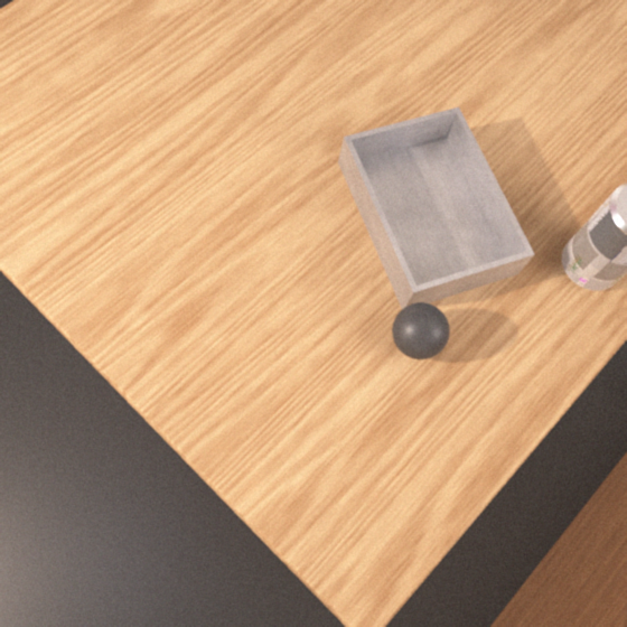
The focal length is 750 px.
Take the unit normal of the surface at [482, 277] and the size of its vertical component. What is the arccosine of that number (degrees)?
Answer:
90°
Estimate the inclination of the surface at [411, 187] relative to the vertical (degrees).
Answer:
90°
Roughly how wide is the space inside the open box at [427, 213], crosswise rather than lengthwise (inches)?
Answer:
4.9 inches
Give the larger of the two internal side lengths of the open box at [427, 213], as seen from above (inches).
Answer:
6.9 inches
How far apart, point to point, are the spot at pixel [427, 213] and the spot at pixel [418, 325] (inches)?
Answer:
6.3 inches
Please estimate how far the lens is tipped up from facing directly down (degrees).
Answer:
22°
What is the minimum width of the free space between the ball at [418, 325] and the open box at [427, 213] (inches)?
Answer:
0.2 inches
